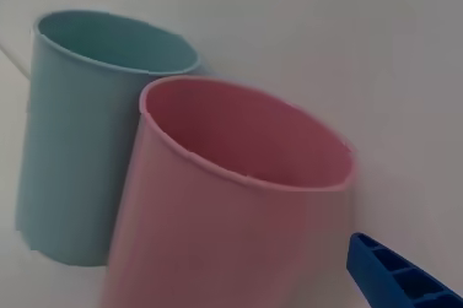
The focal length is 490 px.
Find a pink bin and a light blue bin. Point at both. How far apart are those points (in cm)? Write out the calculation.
Pink bin: pixel (217, 209), depth ≈ 30.9 cm
Light blue bin: pixel (82, 114), depth ≈ 41.5 cm
Offset in the image plane ≈ 12.0 cm
Depth offset = 41.5 − 30.9 = 10.6 cm
Straight-line distance = √(offset in the image plane² + depth offset²) = √(12.0² + 10.6²) = 16.0 cm
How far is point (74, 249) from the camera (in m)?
0.487
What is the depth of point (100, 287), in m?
0.482
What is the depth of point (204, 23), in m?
0.512
